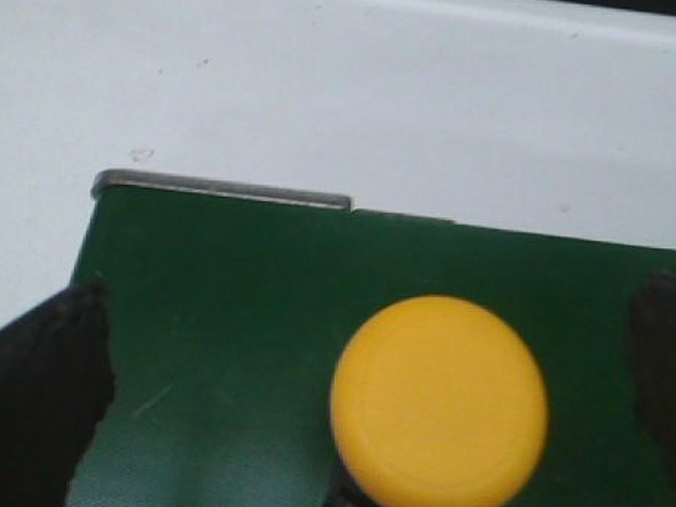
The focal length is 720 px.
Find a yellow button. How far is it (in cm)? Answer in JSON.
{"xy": [438, 390], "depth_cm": 13.3}
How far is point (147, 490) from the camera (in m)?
0.181
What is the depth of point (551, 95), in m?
0.337
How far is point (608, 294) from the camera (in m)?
0.216
